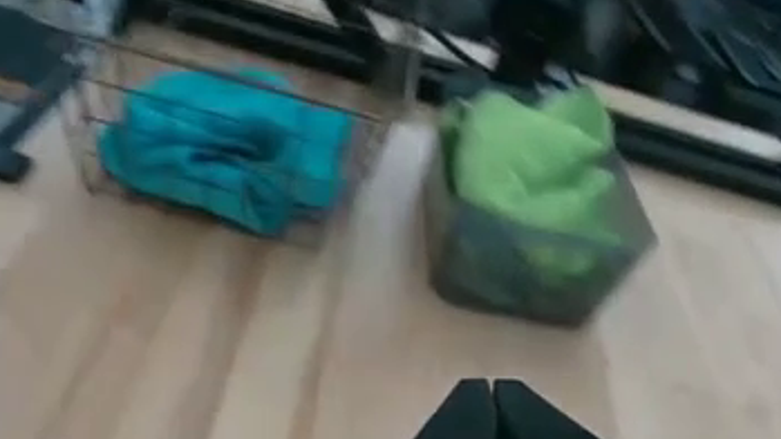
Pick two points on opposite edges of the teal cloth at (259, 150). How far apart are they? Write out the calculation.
Physical span: about 14.3 cm
Edge pixels: (126, 105), (342, 179)
Apparent span = sqrt((342 - 126)^2 + (179 - 105)^2) = 228 px
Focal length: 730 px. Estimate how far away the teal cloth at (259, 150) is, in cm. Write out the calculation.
Distance from the camera = focal length * physical span / apparent span = 730 * 14.3 / 228 = 45.8 cm
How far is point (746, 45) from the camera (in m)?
2.396
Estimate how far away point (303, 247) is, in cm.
49.3
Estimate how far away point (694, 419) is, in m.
0.480
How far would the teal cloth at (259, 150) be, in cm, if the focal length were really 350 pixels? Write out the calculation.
Distance from the camera = focal length * physical span / apparent span = 350 * 14.3 / 228 = 22.0 cm
